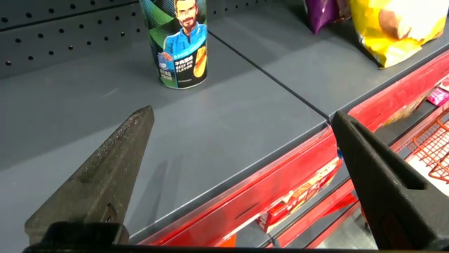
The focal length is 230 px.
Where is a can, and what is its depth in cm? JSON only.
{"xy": [175, 17], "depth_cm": 22.0}
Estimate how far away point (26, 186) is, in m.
0.19
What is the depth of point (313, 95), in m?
0.27
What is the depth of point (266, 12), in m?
0.42
